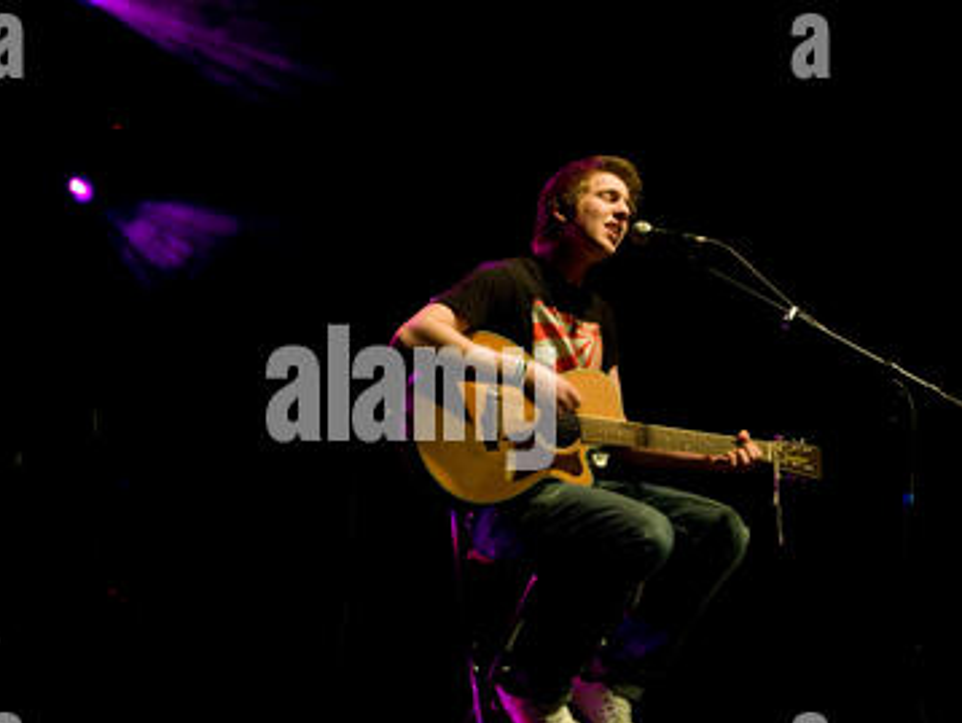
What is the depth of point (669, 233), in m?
2.654
